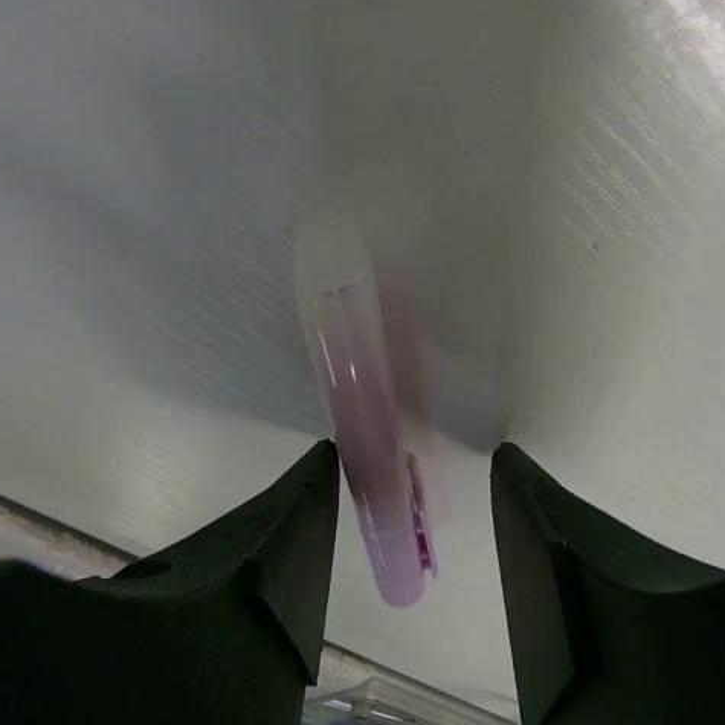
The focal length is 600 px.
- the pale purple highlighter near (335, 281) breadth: 1.4 centimeters
